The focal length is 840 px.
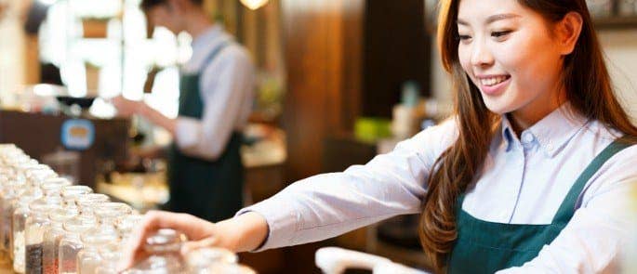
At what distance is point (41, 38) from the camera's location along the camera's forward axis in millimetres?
9195

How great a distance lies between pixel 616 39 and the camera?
376 cm

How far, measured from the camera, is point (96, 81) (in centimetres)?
732

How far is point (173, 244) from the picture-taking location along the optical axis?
1203 mm

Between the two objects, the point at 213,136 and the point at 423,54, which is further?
the point at 423,54

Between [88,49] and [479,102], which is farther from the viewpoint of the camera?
[88,49]

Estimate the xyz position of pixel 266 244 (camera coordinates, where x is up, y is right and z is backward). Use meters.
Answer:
(-0.20, -0.10, -1.59)

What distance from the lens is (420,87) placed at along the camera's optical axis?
16.6 feet

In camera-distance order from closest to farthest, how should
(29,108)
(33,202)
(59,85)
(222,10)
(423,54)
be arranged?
1. (33,202)
2. (29,108)
3. (423,54)
4. (59,85)
5. (222,10)

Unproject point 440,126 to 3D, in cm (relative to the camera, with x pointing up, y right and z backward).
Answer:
(2, 27, -190)

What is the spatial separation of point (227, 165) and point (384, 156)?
2.01 metres

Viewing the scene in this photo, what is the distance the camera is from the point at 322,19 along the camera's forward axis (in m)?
4.80

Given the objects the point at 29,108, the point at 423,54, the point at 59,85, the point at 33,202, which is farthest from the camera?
the point at 59,85

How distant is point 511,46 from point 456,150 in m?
0.32

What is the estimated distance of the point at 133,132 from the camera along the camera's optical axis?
13.3ft

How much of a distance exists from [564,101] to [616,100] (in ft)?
0.35

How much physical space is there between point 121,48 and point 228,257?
8.40 metres

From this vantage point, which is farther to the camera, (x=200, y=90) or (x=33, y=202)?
(x=200, y=90)

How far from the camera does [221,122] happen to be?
3.63 metres

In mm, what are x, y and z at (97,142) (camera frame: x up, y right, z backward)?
(-22, -887, -3379)

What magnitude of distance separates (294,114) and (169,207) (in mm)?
1313

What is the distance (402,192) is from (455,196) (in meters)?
0.12

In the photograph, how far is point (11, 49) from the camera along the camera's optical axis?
8.96 metres
